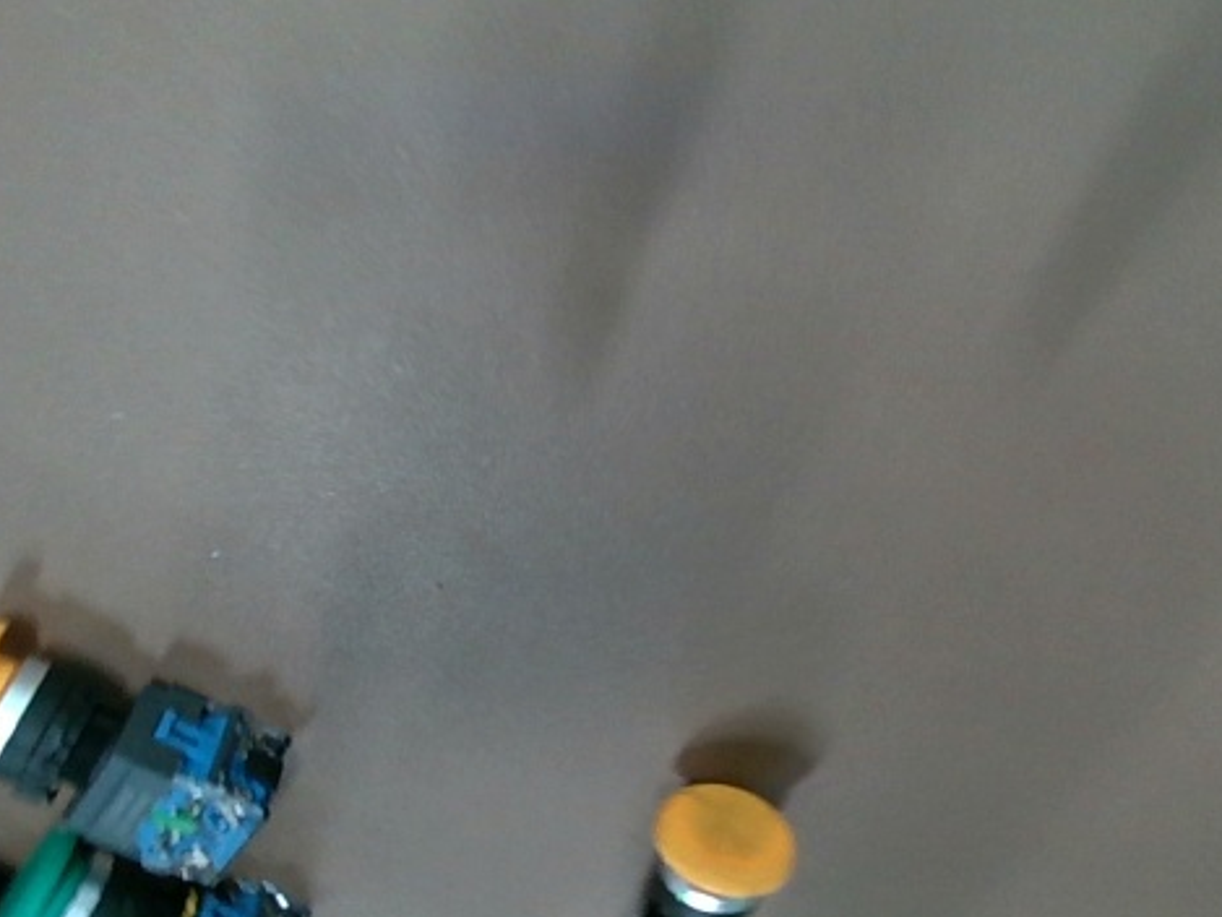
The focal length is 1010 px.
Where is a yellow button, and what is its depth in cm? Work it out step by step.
Location: (720, 834)
Edges: (663, 810), (792, 874)
Size in pixels = √((792 - 663)² + (874 - 810)²) = 144 px
True size ≈ 3.8 cm
Distance = focal length × true size / size in pixels = 1010 × 3.8 / 144 = 26.7 cm
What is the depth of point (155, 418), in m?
0.216
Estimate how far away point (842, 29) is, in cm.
17.6
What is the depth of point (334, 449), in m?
0.222
